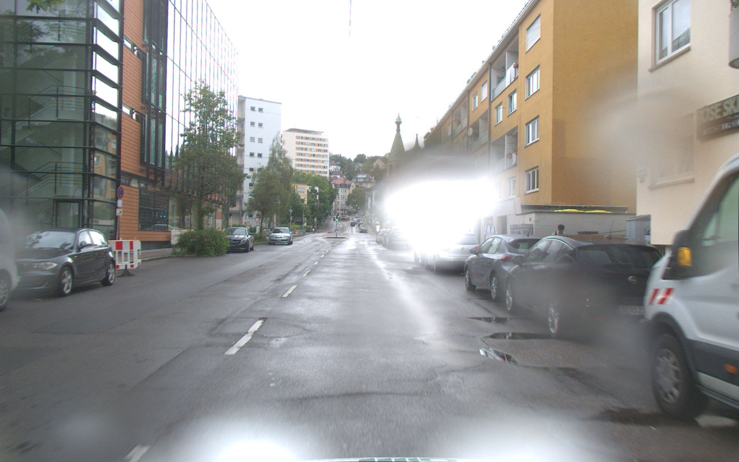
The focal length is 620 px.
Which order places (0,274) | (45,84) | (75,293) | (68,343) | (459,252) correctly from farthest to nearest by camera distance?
1. (45,84)
2. (459,252)
3. (75,293)
4. (0,274)
5. (68,343)

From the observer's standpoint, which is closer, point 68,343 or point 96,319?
point 68,343

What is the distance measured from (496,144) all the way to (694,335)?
4526cm

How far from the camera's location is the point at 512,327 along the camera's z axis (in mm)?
9768

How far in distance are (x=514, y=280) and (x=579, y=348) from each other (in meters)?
3.84

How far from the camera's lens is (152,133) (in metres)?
34.0

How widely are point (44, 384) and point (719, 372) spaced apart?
5.79 metres

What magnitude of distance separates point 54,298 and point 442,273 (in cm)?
1176

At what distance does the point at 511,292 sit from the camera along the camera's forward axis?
470 inches

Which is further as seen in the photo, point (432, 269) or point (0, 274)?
point (432, 269)

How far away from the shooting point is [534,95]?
1461 inches

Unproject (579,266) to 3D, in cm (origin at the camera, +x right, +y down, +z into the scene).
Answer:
(286, 53, 873)

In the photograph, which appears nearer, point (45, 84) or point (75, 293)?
point (75, 293)

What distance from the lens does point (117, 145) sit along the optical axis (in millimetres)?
29699

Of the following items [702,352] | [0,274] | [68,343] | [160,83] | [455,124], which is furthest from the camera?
[455,124]

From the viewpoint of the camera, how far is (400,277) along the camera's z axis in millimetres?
18256

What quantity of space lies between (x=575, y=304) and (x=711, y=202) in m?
3.84

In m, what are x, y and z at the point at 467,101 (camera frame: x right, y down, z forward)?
(9.19, -12.07, 62.47)

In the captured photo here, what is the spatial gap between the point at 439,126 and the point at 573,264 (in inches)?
2727

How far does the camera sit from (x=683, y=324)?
520 centimetres

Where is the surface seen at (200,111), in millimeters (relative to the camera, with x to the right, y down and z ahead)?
(-9144, -5752, 32472)

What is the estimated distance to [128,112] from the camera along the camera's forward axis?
30.8 meters

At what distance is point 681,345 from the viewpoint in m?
5.27
